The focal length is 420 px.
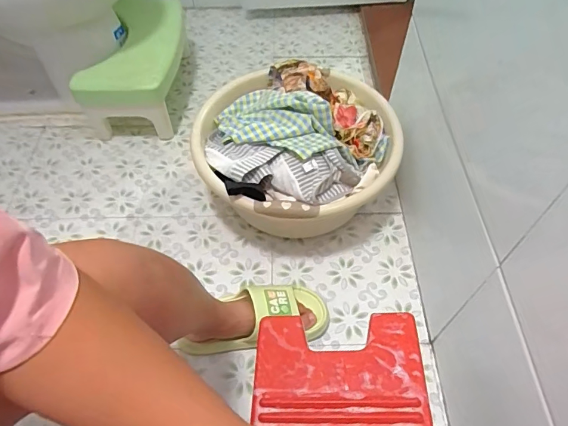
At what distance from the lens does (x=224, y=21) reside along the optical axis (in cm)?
146.5

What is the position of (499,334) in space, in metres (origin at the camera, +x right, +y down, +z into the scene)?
(0.385, 0.217, 0.729)

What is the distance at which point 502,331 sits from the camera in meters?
0.727

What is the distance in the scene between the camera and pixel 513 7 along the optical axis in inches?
51.34

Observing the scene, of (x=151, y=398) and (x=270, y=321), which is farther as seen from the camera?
(x=270, y=321)

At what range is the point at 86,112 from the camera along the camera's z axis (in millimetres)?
1169

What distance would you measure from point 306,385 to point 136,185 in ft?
2.390

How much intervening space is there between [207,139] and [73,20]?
1.383 feet

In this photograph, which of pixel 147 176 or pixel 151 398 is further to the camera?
pixel 147 176

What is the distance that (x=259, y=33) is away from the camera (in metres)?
1.424

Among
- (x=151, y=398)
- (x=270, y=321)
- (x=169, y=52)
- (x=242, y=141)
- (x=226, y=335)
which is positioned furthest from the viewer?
(x=169, y=52)

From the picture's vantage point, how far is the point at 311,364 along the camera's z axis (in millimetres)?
493

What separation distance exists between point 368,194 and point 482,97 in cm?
36.0

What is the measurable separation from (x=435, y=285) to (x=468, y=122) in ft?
1.185

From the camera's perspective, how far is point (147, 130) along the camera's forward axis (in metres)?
1.181

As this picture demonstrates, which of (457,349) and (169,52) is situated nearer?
(457,349)

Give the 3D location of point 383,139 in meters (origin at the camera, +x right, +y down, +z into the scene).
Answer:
(0.210, -0.153, 0.872)

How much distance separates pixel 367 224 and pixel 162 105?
1.895 ft

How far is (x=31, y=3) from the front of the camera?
933 mm

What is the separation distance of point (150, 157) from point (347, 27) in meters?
0.782

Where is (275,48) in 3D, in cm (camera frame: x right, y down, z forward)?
(-2.7, -52.6, 134.4)

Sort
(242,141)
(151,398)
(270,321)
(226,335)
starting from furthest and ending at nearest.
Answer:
(242,141)
(226,335)
(270,321)
(151,398)

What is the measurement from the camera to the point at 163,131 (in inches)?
43.38
